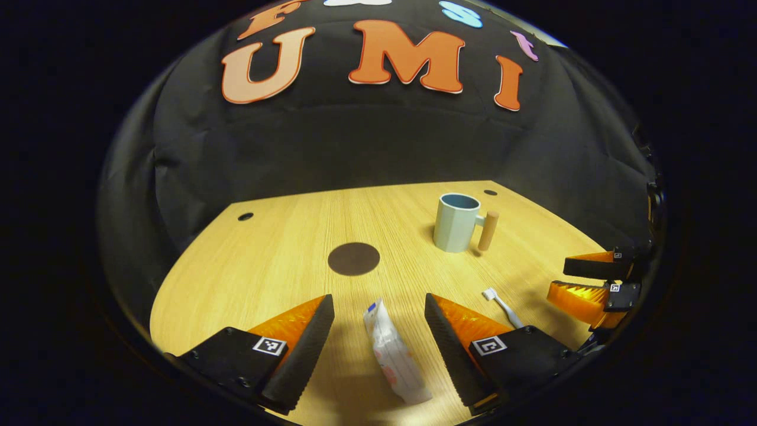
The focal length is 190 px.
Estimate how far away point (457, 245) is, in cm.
30.5
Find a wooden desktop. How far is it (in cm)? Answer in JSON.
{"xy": [284, 266], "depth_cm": 30.1}
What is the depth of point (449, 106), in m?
0.515
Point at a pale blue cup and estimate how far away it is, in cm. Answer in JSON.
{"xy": [455, 222], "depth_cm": 28.5}
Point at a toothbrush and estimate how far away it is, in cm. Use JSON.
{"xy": [502, 306], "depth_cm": 19.5}
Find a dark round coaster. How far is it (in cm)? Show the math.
Position in the image: (353, 259)
Endpoints: (327, 259), (379, 259)
Span in the image = 379 - 327 = 52 px
True span ≈ 9.1 cm
Depth = focal length * true span / span in the image = 190 * 9.1 / 52 = 33.2 cm
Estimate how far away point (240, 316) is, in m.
0.186
